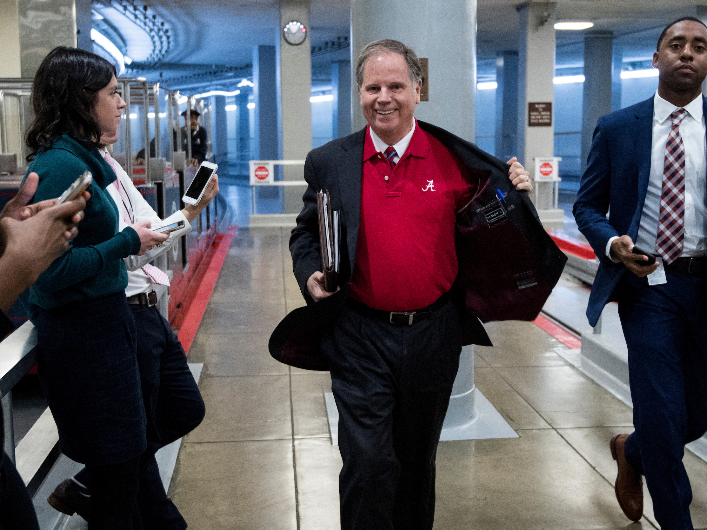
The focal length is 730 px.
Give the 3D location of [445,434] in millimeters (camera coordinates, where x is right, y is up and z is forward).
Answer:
(509, -940, 4053)

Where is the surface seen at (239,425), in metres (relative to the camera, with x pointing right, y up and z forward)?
(-0.68, -0.95, 4.33)

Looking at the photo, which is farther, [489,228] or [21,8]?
[21,8]

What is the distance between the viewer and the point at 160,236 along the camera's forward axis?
7.92ft

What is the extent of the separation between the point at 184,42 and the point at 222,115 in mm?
19196

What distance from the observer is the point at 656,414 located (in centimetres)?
269

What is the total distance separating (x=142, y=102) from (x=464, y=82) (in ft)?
16.8

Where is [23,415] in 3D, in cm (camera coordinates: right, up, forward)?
(-215, -98, 475)

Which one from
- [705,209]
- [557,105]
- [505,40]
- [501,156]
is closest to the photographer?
[705,209]

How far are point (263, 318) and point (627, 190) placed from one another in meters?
4.65

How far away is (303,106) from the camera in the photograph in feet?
49.7

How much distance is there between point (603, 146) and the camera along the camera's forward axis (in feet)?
9.68

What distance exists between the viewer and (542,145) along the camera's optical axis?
51.7 feet

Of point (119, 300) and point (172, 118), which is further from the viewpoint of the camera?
point (172, 118)

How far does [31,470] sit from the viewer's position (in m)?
2.34

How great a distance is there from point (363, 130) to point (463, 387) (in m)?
1.99

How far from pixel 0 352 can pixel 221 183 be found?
29.5m

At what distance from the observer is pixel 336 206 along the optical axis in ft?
8.05

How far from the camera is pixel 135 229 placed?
2323mm

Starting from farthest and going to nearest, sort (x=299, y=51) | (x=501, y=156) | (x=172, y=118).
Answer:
1. (x=501, y=156)
2. (x=299, y=51)
3. (x=172, y=118)

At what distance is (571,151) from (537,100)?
13071 millimetres

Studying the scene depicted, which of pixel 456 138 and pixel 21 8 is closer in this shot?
pixel 456 138

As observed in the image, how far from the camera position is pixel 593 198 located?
3.04 m
